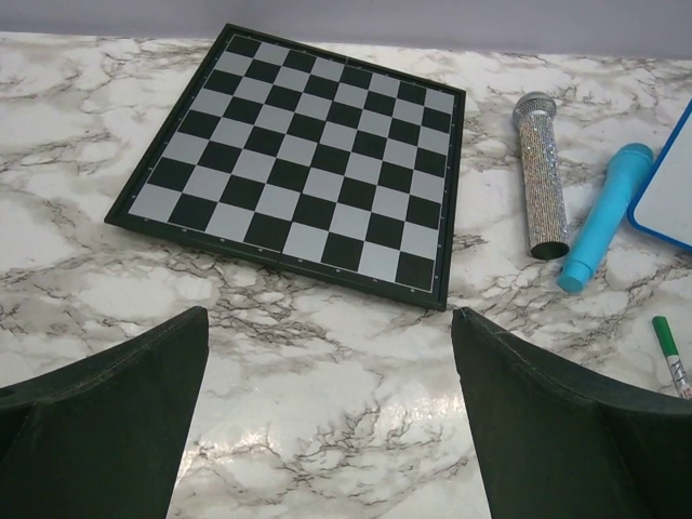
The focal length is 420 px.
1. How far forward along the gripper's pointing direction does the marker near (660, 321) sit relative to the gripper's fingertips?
15.4 cm.
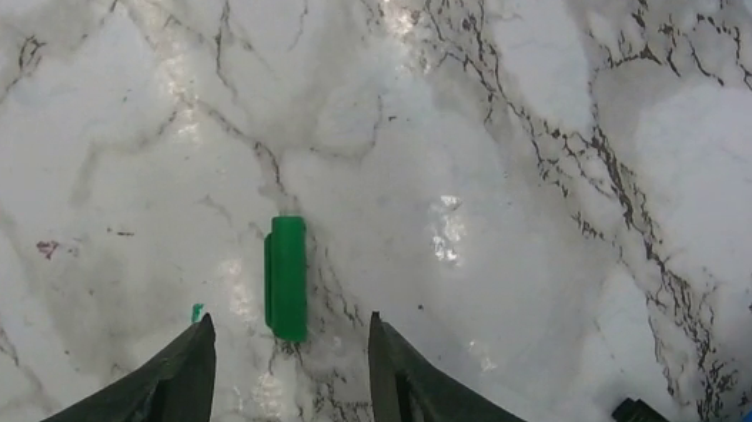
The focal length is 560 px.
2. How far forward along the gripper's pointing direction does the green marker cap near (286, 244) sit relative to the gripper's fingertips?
4.3 cm.
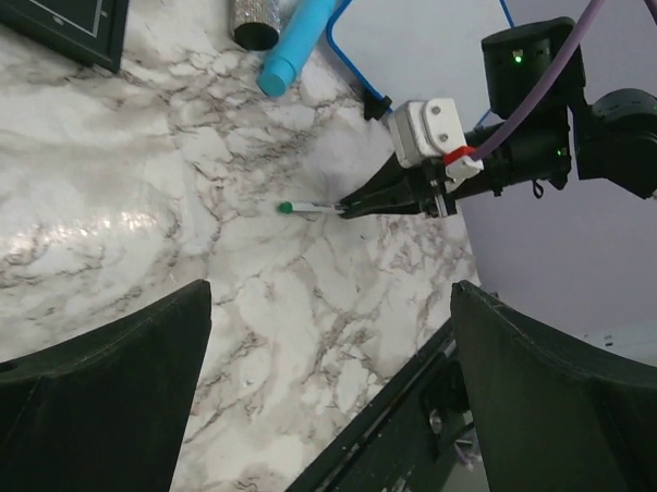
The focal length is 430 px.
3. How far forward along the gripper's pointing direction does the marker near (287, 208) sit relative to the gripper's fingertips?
17.4 cm.
